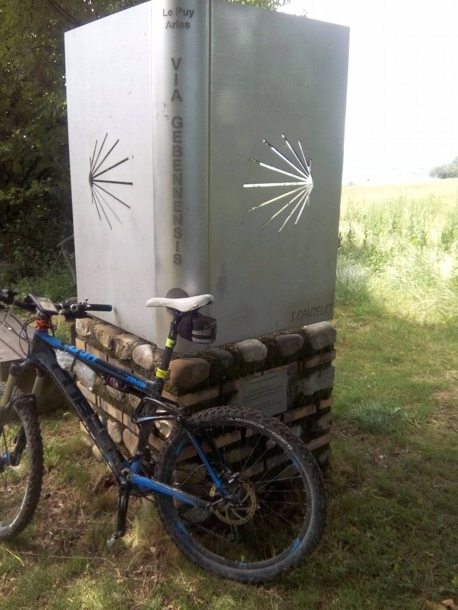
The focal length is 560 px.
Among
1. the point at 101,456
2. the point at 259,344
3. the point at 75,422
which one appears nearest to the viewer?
the point at 259,344

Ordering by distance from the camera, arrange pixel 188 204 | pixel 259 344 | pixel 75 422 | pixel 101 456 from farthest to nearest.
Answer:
pixel 75 422
pixel 101 456
pixel 259 344
pixel 188 204

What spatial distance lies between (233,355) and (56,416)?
168 centimetres

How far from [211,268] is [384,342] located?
4.40 feet

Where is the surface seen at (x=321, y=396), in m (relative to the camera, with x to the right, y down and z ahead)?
(0.44, 0.44, 2.67)

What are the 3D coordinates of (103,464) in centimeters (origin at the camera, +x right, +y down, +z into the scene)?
(-63, 80, 278)

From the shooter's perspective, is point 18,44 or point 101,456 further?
point 101,456

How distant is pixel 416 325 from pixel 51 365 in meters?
1.64

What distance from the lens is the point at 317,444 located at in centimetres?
271

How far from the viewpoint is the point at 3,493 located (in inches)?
96.7

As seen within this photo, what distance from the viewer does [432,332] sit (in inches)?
97.0

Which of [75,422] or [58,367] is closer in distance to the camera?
[58,367]

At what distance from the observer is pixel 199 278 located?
204cm

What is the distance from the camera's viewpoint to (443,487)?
264cm

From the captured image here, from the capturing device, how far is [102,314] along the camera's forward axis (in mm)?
2565

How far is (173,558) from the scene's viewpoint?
2.11 metres

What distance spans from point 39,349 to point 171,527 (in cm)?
88

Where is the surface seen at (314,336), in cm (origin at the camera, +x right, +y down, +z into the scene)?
(39, 14, 254)

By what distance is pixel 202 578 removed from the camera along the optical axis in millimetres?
2015

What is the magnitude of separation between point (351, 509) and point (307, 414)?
453 millimetres

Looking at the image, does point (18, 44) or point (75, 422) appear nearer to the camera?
point (18, 44)

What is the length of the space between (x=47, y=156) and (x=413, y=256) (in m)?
2.60

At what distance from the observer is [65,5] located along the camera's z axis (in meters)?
2.15
